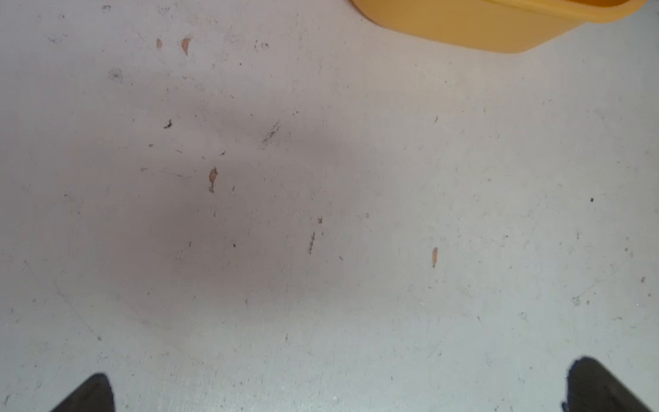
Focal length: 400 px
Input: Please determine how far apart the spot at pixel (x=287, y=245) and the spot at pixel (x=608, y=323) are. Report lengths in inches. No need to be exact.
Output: ~8 inches
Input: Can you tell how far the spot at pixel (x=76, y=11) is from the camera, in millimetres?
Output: ~173 millimetres
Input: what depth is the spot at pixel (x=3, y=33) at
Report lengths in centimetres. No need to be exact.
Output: ~16 centimetres
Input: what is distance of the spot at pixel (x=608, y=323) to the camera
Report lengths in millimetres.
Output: ~253 millimetres
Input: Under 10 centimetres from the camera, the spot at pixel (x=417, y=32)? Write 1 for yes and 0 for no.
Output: 0
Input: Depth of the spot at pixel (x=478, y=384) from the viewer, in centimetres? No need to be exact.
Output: ~22 centimetres
